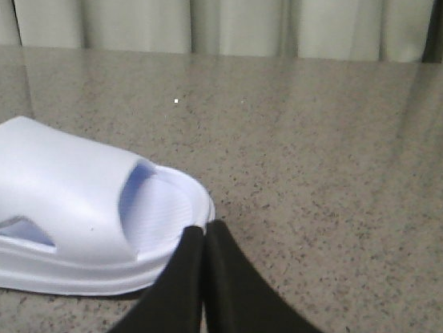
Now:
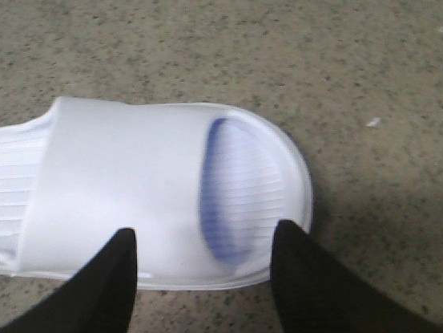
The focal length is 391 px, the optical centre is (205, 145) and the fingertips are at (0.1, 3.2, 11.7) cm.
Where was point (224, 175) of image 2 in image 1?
[144, 206]
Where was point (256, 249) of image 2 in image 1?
[159, 246]
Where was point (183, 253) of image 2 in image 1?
[96, 221]
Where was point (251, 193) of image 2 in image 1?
[163, 220]
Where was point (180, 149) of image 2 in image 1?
[109, 169]
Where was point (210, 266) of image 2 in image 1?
[118, 236]
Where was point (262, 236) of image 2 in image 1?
[166, 242]
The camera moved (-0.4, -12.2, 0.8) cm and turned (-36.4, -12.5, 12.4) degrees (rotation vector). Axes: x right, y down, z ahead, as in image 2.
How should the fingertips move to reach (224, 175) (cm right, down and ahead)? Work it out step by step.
Same point in image 1: (144, 206)
Lens distortion: small
Corrected for the turn = (144, 206) rotated by (36.4, 12.5, -12.4) degrees = (217, -54)
Parallax in y = -54 - 175 = -229 px
Pixels from centre = -54 - 145 = -199 px
Depth = (focal length * move down - pixels from centre * move ahead) / parallax = (391 * (-12.2) - (-199) * 0.8) / (-229) = (-4770.2 - (-159.2)) / (-229) = -4611 / (-229) = 20.1 cm
Right of the camera = (x - centre x) * depth / focal length = (224 - 205) * 20.1 / 391 = 1.0 cm
Down from the camera = (y - centre y) * depth / focal length = (175 - 145) * 20.1 / 391 = 1.5 cm
From the fingertips = (right, down, depth) - fingertips = (1.0, 1.5, 20.1) - (0.1, 3.2, 11.7) = (0.9, -1.7, 8.4) cm
Is that point where the fingertips would close? no
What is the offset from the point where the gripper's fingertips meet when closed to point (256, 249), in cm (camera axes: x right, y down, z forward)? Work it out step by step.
Same point in image 1: (159, 246)
Lens distortion: small
Corrected for the turn = (159, 246) rotated by (36.4, 12.5, -12.4) degrees = (242, -13)
Parallax in y = -13 - 249 = -262 px
Pixels from centre = -13 - 145 = -158 px
Depth = (focal length * move down - pixels from centre * move ahead) / parallax = (391 * (-12.2) - (-158) * 0.8) / (-262) = (-4770.2 - (-126.4)) / (-262) = -4643.8 / (-262) = 17.7 cm
Right of the camera = (x - centre x) * depth / focal length = (256 - 205) * 17.7 / 391 = 2.3 cm
Down from the camera = (y - centre y) * depth / focal length = (249 - 145) * 17.7 / 391 = 4.7 cm
From the fingertips = (right, down, depth) - fingertips = (2.3, 4.7, 17.7) - (0.1, 3.2, 11.7) = (2.2, 1.5, 6.0) cm
Is that point where the fingertips would close? no
